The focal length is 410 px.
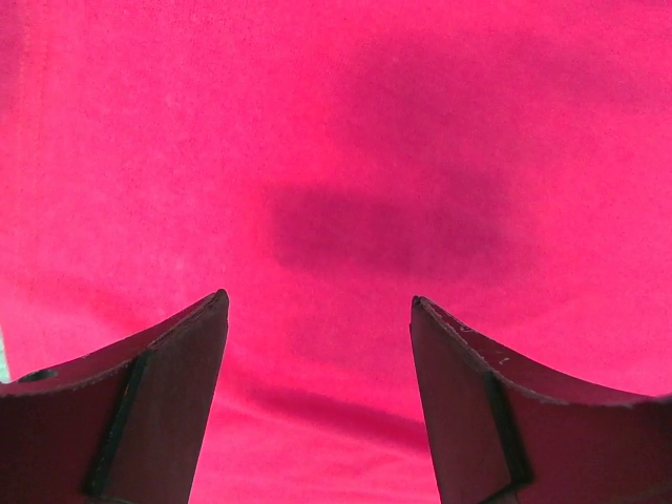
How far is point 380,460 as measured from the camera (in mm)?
251

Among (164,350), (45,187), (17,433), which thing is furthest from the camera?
(45,187)

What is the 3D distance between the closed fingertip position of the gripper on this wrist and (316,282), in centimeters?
5.3

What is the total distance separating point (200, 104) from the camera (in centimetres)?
16.8

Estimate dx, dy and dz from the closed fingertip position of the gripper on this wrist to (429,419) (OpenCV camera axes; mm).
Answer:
(34, 31, -28)

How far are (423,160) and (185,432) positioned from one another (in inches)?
5.42

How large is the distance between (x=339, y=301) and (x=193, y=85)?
0.117 m

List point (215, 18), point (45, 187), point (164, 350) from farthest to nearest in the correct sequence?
1. point (45, 187)
2. point (215, 18)
3. point (164, 350)

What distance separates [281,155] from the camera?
6.96 inches

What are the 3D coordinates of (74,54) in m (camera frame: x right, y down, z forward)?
(-0.102, -0.079, 0.159)

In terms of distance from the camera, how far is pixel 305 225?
0.190 m

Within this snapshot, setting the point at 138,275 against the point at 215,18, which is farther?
the point at 138,275

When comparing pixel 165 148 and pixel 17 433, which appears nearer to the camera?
pixel 17 433

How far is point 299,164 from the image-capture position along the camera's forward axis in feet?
0.586

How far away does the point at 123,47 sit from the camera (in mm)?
159

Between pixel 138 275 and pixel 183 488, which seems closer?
pixel 183 488

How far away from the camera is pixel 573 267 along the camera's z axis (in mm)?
201

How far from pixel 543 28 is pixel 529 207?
0.073 m

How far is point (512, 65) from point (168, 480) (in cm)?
18.5

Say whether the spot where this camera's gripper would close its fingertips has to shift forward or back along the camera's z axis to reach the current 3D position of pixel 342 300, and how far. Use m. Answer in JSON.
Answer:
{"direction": "forward", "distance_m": 0.056}

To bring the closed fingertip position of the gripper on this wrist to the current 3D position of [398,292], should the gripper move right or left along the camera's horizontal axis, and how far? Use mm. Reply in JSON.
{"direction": "right", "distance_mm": 38}

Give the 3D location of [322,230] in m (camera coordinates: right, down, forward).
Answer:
(-0.005, -0.011, 0.191)

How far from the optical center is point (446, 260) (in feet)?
0.651

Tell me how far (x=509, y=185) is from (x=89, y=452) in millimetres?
179

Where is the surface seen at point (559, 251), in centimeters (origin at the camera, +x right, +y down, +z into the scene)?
(10.9, -0.2, 19.7)

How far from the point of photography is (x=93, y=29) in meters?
0.156

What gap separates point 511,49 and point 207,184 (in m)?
0.138
